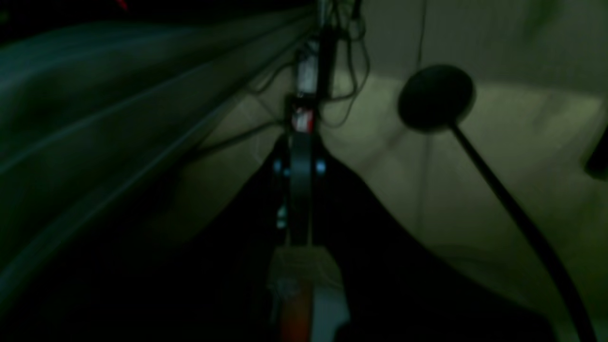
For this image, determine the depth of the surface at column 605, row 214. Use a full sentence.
The surface at column 605, row 214 has a depth from the camera of 23.0 cm.
